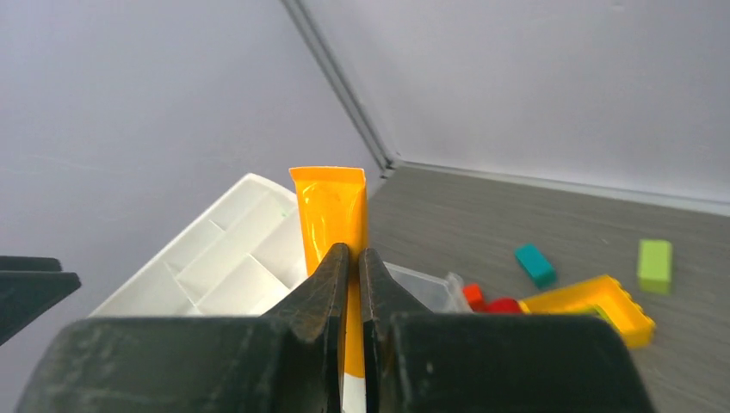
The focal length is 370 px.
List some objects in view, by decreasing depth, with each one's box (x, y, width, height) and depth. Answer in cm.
- red block: [462, 284, 25, 28]; 45.5 cm
- red block: [486, 298, 37, 16]; 43.8 cm
- teal block: [515, 243, 41, 45]; 43.3 cm
- yellow tray: [520, 274, 135, 74]; 38.5 cm
- white compartment tray: [91, 174, 215, 143]; 38.2 cm
- lime green block: [575, 305, 43, 25]; 38.1 cm
- lime green block: [637, 239, 35, 55]; 37.6 cm

